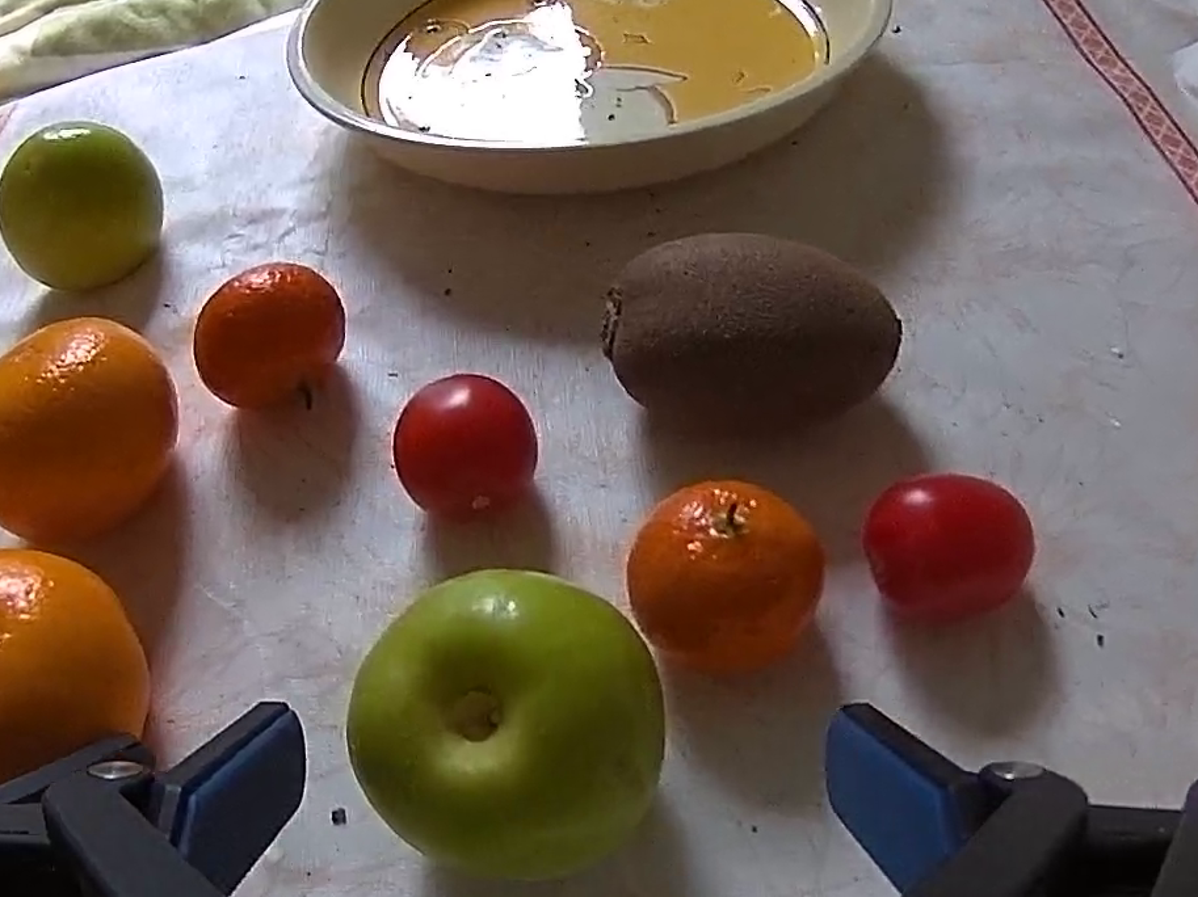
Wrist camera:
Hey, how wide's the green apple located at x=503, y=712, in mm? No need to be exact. 51 millimeters
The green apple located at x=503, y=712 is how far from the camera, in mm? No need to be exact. 147 millimeters
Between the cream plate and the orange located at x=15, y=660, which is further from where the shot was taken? the cream plate
